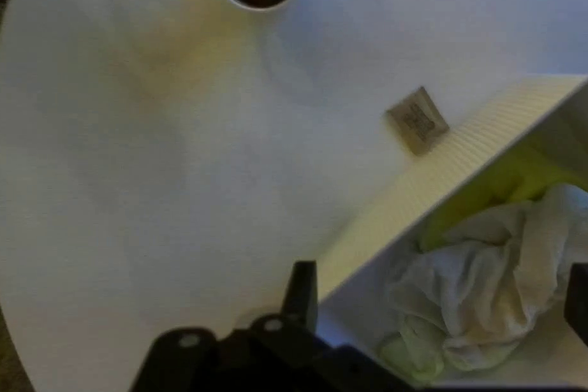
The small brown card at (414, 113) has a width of 0.050m.
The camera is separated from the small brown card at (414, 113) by 0.528m.
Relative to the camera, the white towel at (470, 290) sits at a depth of 0.540m.
